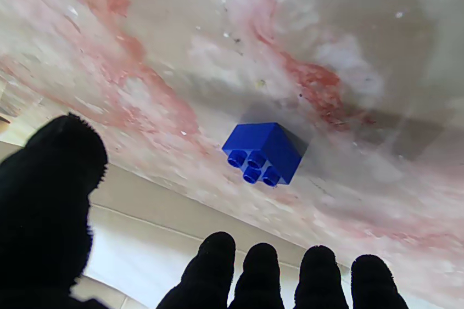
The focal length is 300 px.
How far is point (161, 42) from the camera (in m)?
0.153
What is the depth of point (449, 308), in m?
0.266
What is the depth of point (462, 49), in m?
0.088
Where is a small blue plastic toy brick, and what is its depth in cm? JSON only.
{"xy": [258, 146], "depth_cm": 15.7}
